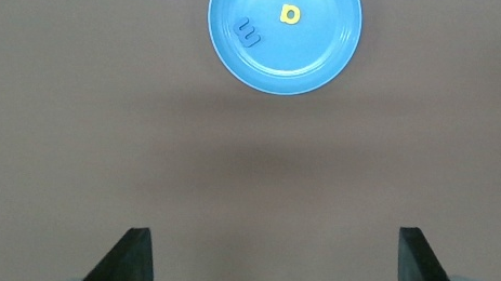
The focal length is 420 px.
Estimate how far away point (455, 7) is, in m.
0.568
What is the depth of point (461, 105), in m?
0.594
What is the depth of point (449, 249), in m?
0.637
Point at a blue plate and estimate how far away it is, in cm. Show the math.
Pixel: (284, 7)
Opposite edges: (208, 17), (360, 17)
Span in pixels = 360 − 208 = 152 px
Real span ≈ 19.6 cm
Distance from the camera = focal length × real span / span in pixels = 420 × 19.6 / 152 = 54.2 cm
